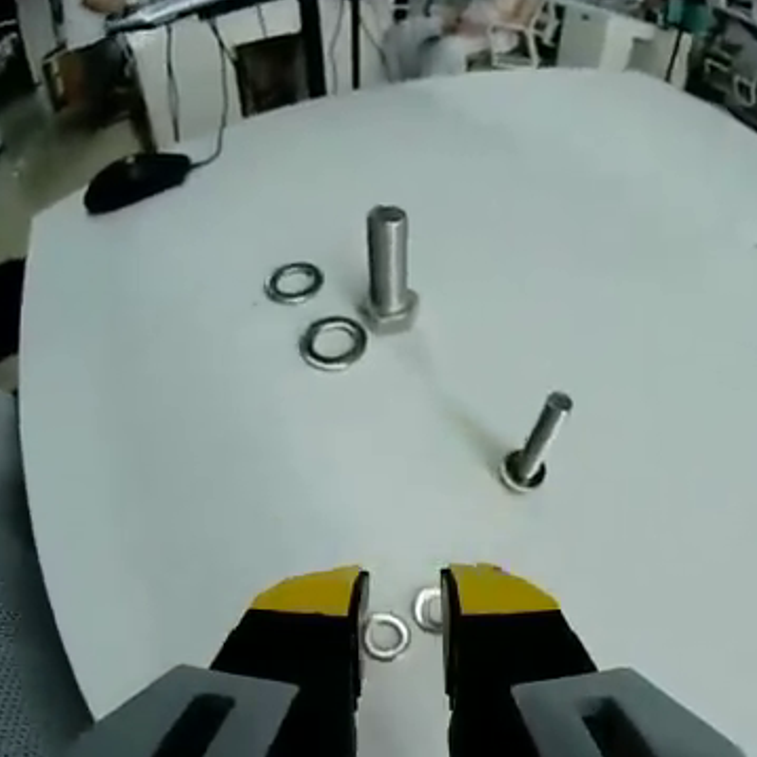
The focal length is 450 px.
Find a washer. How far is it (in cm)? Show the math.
Location: (323, 325)
Endpoints: (300, 343), (365, 343)
Size in the image = 365 - 300 = 65 px
Physical size ≈ 3.4 cm
Distance from the camera = focal length * physical size / size in the image = 450 * 3.4 / 65 = 23.5 cm
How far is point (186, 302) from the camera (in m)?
0.257
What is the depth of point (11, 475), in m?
0.188
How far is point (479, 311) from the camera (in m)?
0.248
